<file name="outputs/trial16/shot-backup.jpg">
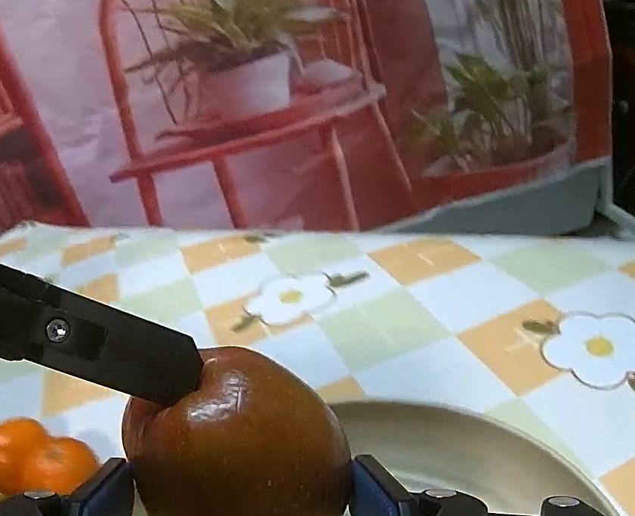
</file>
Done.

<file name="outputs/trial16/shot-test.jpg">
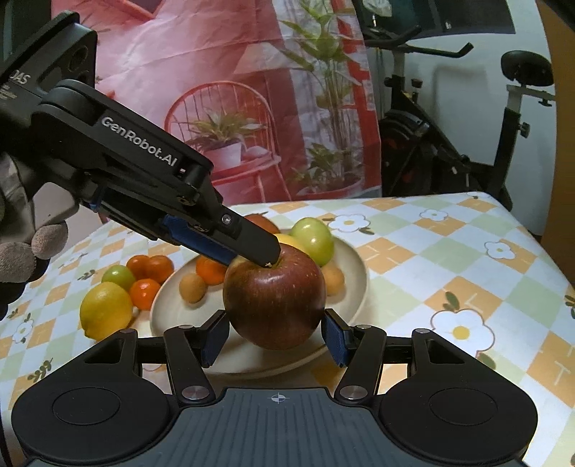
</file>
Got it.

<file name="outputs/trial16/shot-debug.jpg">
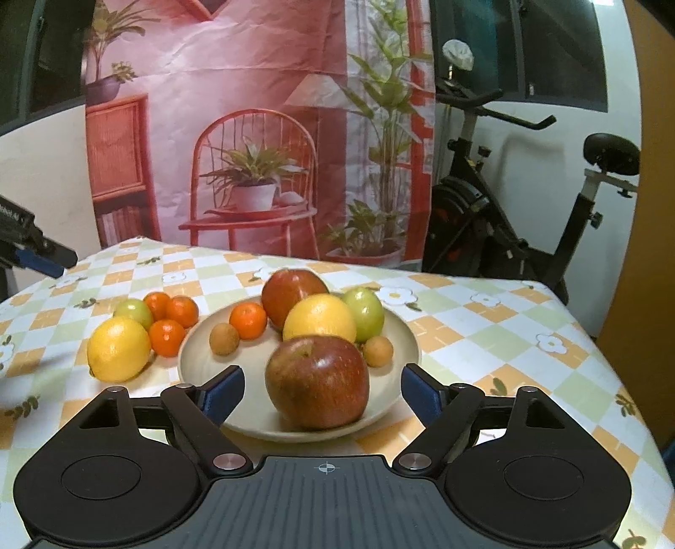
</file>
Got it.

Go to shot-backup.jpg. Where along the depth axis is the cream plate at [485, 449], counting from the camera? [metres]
The cream plate at [485, 449] sits about 0.178 meters away.

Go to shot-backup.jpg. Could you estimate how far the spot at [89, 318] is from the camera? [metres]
0.113 meters from the camera.

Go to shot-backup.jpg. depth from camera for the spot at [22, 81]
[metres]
Estimated at 0.736 meters.

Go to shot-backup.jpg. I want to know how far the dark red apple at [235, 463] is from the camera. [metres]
Around 0.114 meters.

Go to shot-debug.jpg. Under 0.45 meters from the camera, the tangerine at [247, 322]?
yes

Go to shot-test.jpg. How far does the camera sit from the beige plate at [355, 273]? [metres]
It's roughly 0.225 meters from the lens.

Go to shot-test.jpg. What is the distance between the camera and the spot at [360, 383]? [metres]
0.062 meters, roughly.

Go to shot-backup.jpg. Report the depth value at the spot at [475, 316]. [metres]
Estimated at 0.282 meters.

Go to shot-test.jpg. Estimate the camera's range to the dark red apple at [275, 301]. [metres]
Roughly 0.122 meters.

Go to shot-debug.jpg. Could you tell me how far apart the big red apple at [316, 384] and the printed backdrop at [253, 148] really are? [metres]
Roughly 0.920 meters.

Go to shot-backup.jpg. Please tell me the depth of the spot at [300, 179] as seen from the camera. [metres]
Maybe 0.935 meters.

